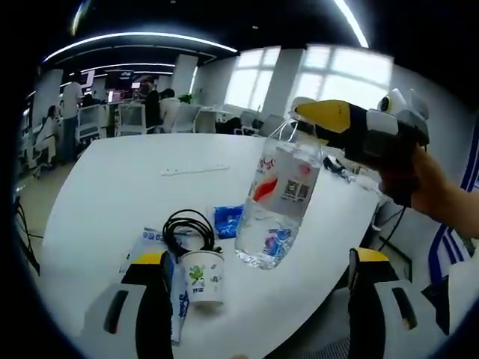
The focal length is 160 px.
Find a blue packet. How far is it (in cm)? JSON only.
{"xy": [227, 215], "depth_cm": 37.9}
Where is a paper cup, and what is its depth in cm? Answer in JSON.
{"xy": [202, 265], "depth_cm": 20.5}
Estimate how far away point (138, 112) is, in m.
1.43
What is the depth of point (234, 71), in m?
3.72
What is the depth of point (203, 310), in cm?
18.3
